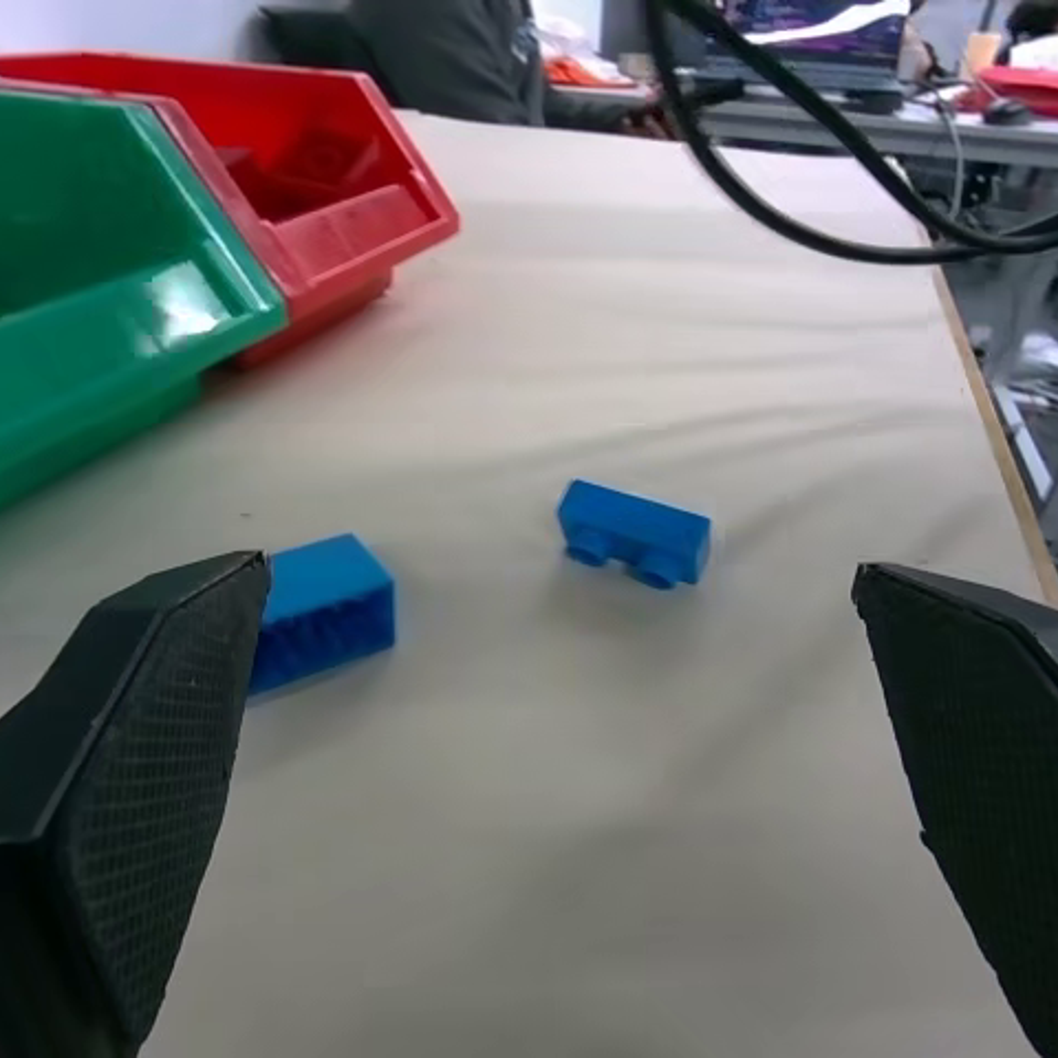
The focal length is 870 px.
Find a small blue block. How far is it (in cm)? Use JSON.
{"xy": [653, 538], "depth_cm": 19.5}
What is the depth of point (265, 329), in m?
0.250
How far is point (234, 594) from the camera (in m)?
0.091
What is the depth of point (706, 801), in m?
0.140
